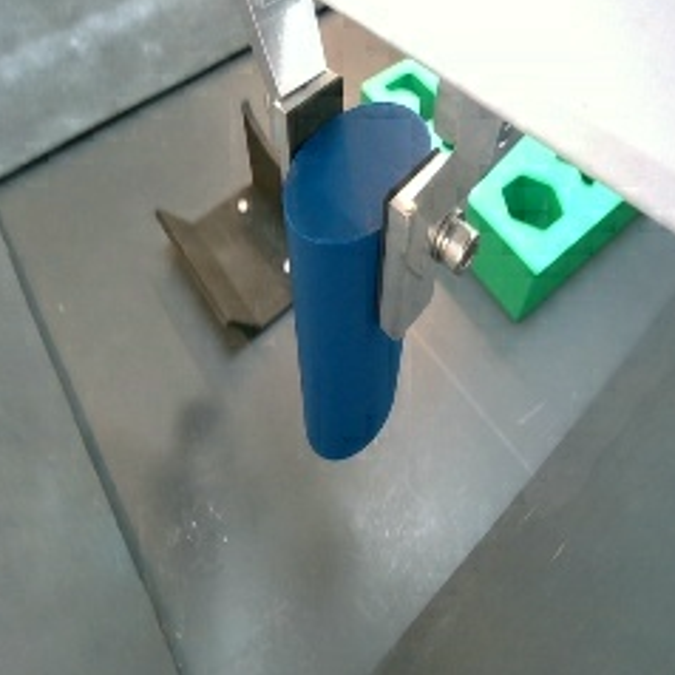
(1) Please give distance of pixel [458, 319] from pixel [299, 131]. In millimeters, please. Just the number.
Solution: 284
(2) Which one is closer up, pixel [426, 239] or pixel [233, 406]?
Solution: pixel [426, 239]
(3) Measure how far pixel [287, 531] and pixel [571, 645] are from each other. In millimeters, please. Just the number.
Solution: 177
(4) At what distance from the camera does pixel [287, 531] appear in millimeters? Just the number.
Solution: 308
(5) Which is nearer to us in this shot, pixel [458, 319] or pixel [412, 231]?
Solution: pixel [412, 231]
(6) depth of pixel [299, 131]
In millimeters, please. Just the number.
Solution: 129
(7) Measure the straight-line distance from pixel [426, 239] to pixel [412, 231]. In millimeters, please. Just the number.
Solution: 6
